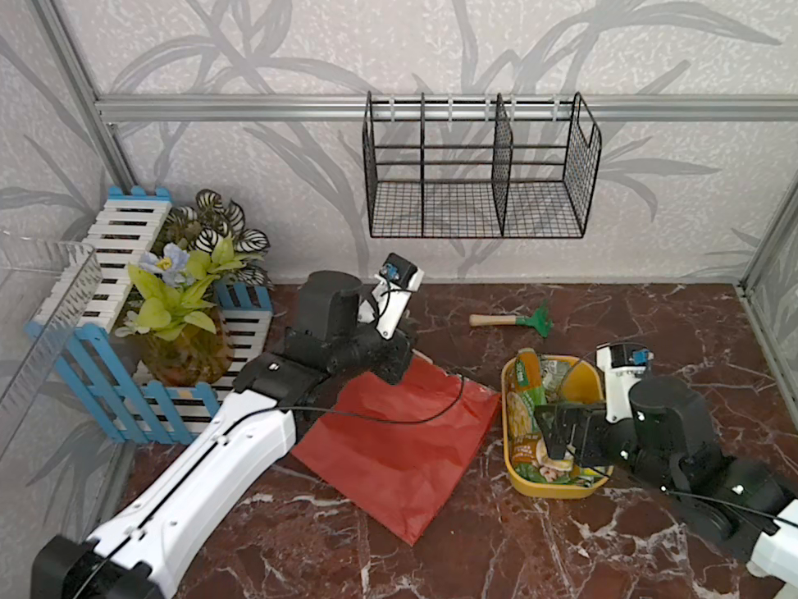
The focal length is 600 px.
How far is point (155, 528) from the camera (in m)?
0.447
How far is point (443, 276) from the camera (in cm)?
126.0
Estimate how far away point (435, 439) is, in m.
0.892
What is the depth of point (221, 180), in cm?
109.0
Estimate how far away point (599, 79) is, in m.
0.956
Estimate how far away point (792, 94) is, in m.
0.972
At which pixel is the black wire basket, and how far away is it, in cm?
(435, 166), 106.2 cm
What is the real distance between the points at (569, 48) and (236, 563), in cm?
91.4
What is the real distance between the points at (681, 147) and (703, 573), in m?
0.695
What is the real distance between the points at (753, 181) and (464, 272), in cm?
56.5
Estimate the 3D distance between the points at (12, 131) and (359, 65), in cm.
48.9
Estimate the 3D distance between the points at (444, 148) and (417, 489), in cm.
57.8
